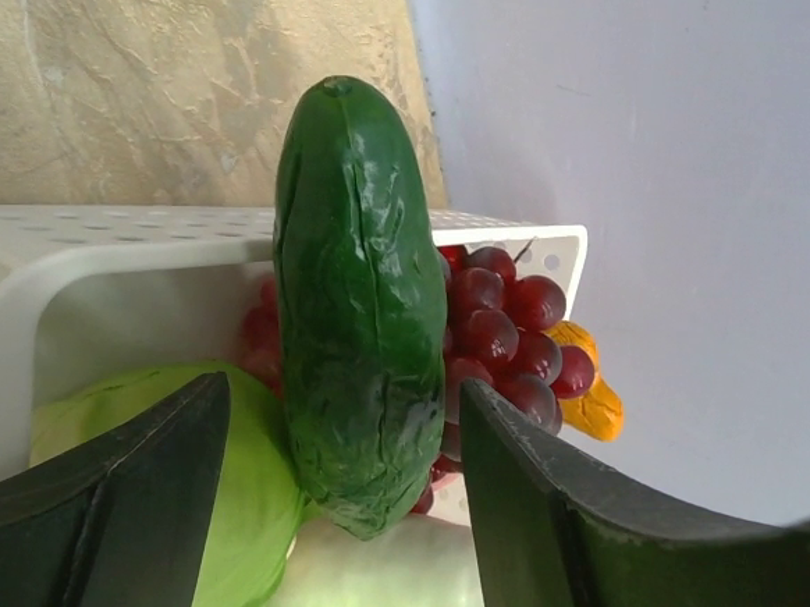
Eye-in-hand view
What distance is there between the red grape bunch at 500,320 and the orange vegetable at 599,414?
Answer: 14.0 centimeters
